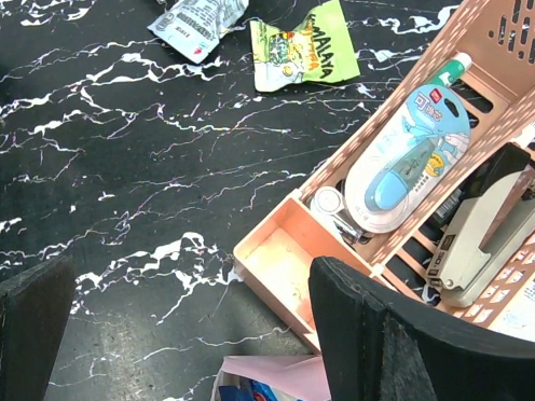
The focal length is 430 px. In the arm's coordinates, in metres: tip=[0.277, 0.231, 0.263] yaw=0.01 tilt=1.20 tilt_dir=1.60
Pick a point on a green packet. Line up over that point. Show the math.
Green packet: at (316, 51)
Spot straight below the gripper: (214, 321)
Offset right in the picture ≈ 0.109 m
Offset up in the picture ≈ 0.265 m
Picture right, in the arm's axes = (cos(yaw), sin(yaw)) = (cos(0.01), sin(0.01)) = (1.000, 0.010)
Picture up, in the arm's axes = (-sin(yaw), cos(yaw)) = (-0.010, 1.000)
Move = offset right × picture right + offset up × picture up = 0.109 × (1.000, 0.010) + 0.265 × (-0.010, 1.000) = (0.106, 0.266) m
Goal = tip + move = (0.277, 0.231) + (0.106, 0.266) = (0.383, 0.497) m
Length of the move = √(0.106² + 0.266²) = 0.286 m
Lined up to begin with (within 0.02 m)? 0.286 ≥ 0.02, so no
